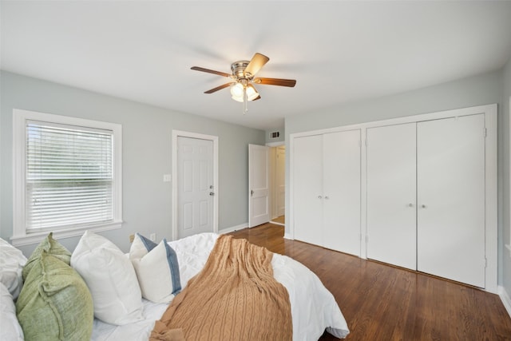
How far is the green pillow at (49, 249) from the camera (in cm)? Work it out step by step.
Endpoints: (24, 281), (63, 245)
Actual span ≈ 30.4 cm
Span in the image = √((63 − 24)² + (281 − 245)²) = 53 px
Focal length ≈ 210 px
Depth = focal length × actual span / span in the image = 210 × 30.4 / 53 = 120.5 cm
